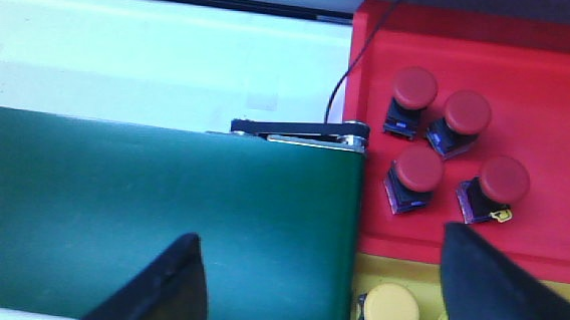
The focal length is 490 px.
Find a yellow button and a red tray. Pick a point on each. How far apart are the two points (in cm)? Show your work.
Yellow button: pixel (391, 309), depth ≈ 33.5 cm
Red tray: pixel (560, 85), depth ≈ 48.9 cm
Gap in the image plane ≈ 25.1 cm
Depth gap = 48.9 - 33.5 = 15.4 cm
Distance = √(gap in the image plane² + depth gap²) = √(25.1² + 15.4²) = 29.4 cm
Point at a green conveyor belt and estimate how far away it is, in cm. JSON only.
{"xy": [98, 196], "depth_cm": 36.9}
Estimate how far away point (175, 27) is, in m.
0.51
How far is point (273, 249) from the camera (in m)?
0.36
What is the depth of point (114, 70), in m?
0.49
